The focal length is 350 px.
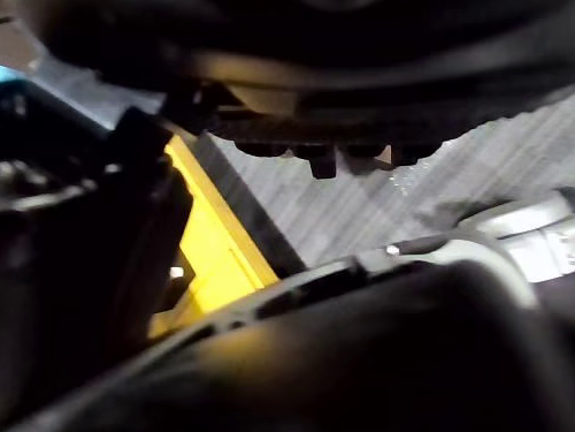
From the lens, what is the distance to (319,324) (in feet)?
0.233

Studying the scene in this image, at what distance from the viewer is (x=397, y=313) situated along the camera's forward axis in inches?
2.76

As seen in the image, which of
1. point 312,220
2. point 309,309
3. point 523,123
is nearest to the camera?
point 309,309

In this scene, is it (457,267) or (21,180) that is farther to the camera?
(457,267)

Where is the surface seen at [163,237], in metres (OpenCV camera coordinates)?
(-0.021, 0.004, 0.062)

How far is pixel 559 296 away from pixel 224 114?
0.078 m

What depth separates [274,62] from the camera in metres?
0.055

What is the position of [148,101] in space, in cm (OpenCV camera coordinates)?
(-2.3, -1.9, 6.0)

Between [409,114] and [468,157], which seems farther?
[468,157]

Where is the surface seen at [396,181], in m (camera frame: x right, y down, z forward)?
(0.229, -0.072, 0.716)

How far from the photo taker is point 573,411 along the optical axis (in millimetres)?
49

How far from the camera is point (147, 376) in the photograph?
0.061m

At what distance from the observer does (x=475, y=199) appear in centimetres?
62.4

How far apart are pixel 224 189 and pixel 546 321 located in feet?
3.305

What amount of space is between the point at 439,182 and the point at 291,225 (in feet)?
1.240

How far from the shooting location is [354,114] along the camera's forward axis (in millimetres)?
65

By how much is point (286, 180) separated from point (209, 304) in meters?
0.359

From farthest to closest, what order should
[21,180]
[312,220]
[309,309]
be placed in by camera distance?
[312,220] → [309,309] → [21,180]

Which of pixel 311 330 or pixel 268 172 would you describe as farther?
pixel 268 172

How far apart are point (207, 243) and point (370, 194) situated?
364mm

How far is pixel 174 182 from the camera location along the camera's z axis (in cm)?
6.3

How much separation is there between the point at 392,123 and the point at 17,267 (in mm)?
63

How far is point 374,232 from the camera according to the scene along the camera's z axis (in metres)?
0.751
